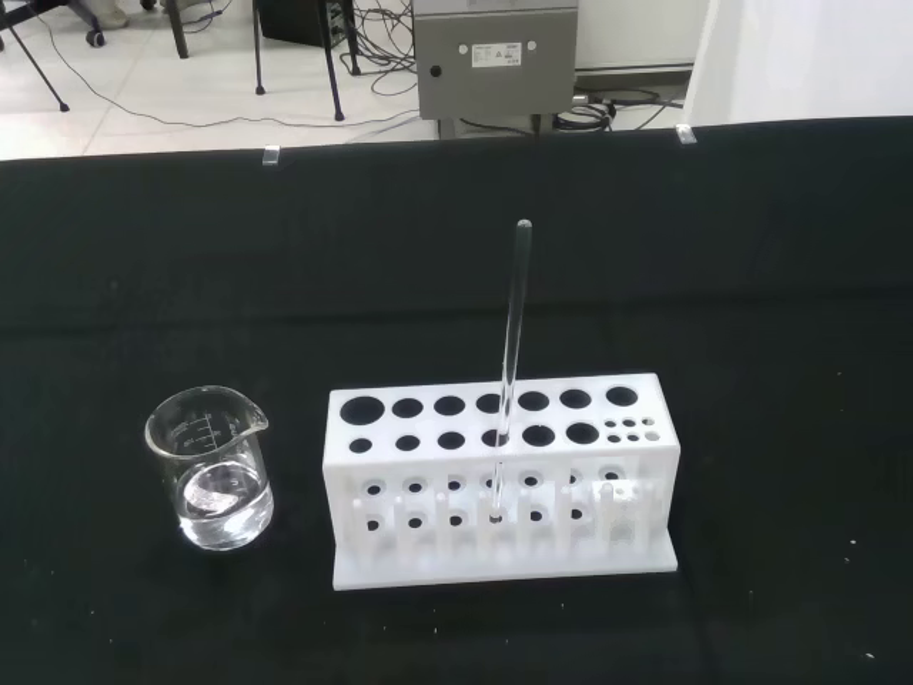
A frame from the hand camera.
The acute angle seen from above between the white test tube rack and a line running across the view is 3°.
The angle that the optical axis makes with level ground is 40°.
